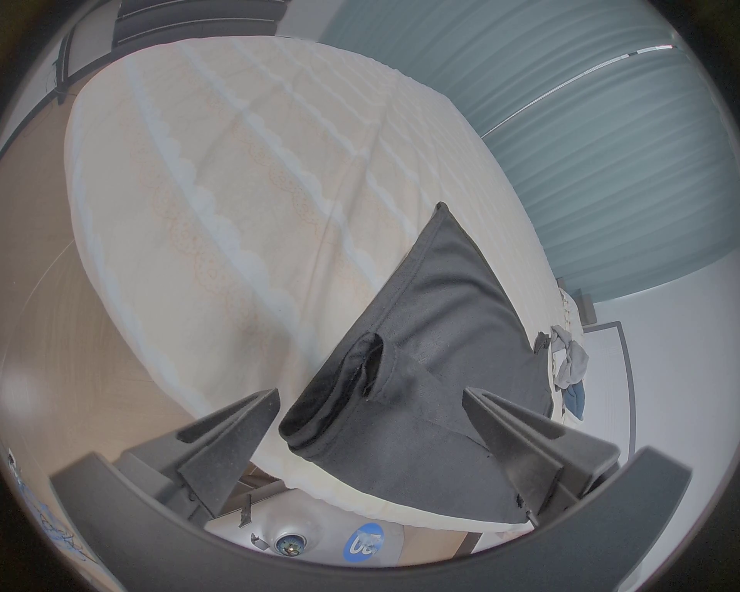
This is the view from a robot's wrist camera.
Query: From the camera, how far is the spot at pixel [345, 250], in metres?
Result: around 0.148 m
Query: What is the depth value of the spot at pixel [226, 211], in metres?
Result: around 0.102 m
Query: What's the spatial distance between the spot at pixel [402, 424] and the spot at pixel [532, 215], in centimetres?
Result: around 176.5 cm
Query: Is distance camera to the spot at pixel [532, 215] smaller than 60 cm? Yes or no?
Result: no
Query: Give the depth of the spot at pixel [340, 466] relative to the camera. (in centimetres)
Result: around 10.4 cm
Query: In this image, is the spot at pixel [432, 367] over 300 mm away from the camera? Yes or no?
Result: no
